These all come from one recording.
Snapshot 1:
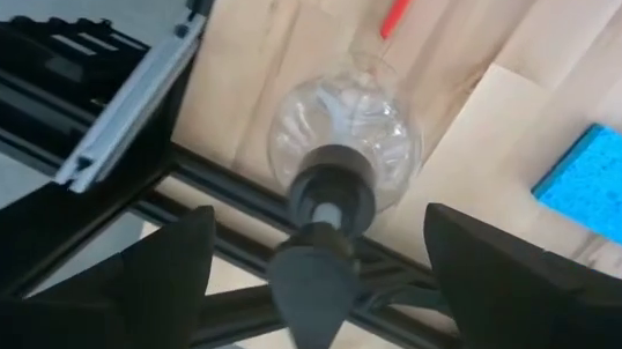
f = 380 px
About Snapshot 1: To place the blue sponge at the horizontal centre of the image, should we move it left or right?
left
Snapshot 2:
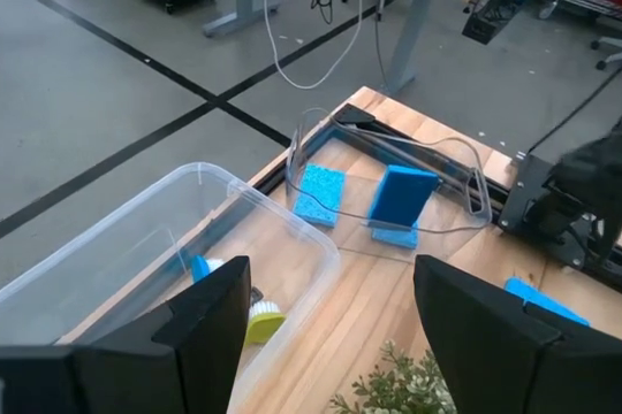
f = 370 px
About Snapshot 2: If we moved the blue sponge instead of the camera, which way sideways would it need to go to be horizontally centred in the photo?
left
